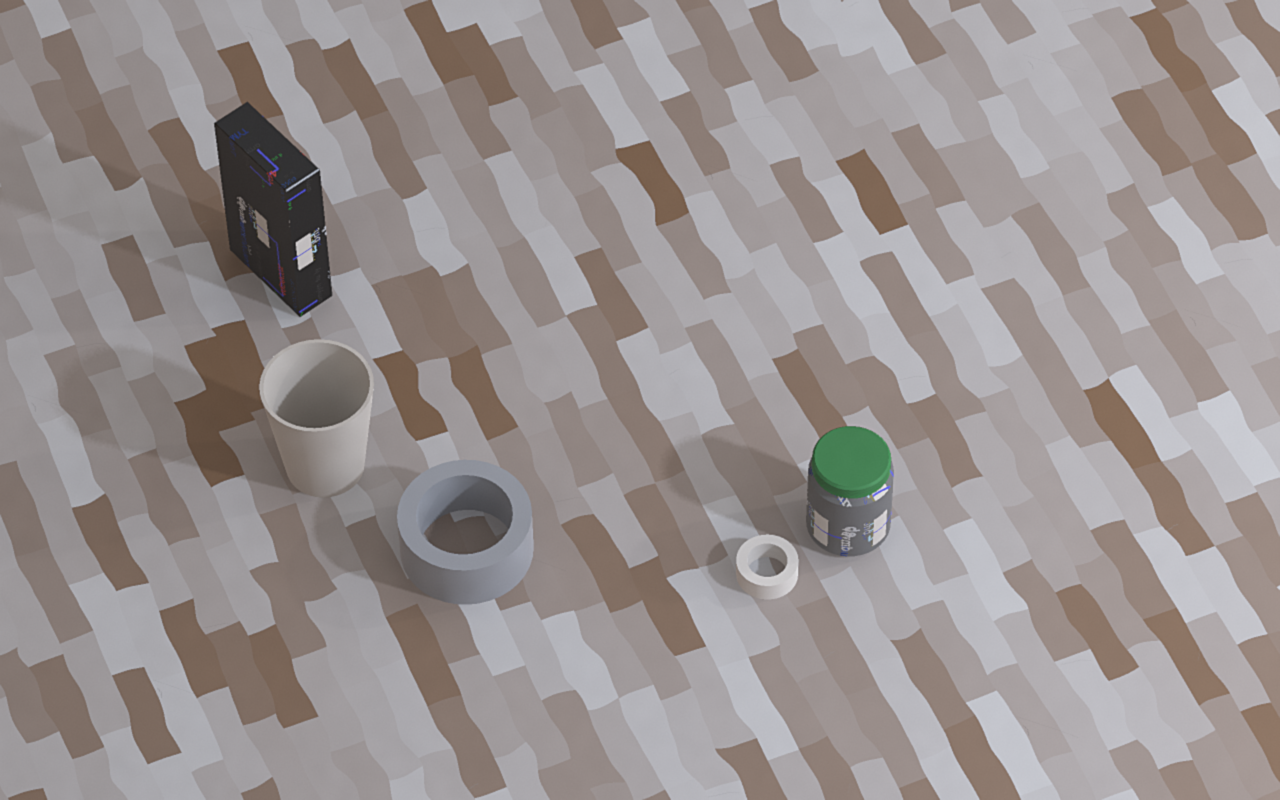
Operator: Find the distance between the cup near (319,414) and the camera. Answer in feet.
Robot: 12.2 feet
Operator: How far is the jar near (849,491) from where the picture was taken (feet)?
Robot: 11.8 feet
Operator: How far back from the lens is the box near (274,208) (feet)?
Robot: 12.2 feet
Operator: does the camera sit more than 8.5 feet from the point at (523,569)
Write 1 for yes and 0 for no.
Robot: 1
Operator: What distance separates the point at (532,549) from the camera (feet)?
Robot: 12.0 feet
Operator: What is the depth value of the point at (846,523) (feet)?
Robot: 11.9 feet
